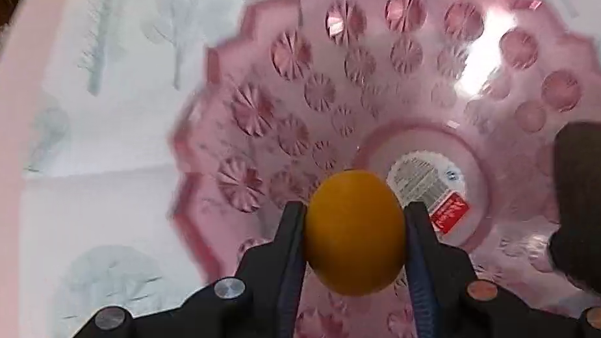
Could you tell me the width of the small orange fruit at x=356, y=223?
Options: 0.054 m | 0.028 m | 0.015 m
0.028 m
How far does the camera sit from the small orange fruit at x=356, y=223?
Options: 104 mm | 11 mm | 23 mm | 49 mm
104 mm
